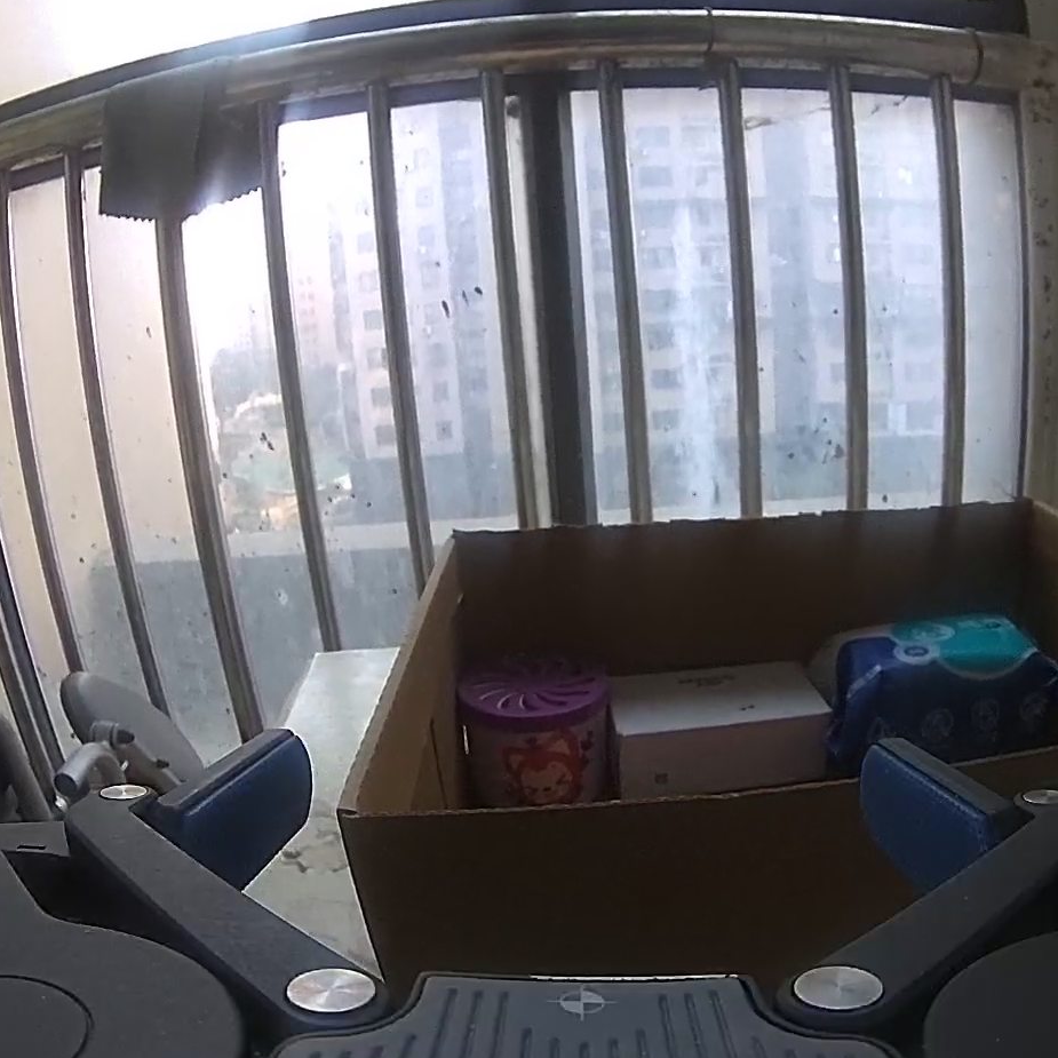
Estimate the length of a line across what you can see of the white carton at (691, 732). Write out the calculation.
True size: about 8.7 cm
Edge pixels: (611, 740), (828, 720)
Size in the image = sqrt((828 - 611)^2 + (740 - 720)^2) = 218 px
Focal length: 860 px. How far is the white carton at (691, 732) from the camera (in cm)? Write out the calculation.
Depth = focal length * true size / size in the image = 860 * 8.7 / 218 = 34.3 cm
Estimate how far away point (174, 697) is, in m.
0.91
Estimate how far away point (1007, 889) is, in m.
0.07
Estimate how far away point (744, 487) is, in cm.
81.9
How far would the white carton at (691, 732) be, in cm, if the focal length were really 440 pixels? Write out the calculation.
Depth = focal length * true size / size in the image = 440 * 8.7 / 218 = 17.6 cm
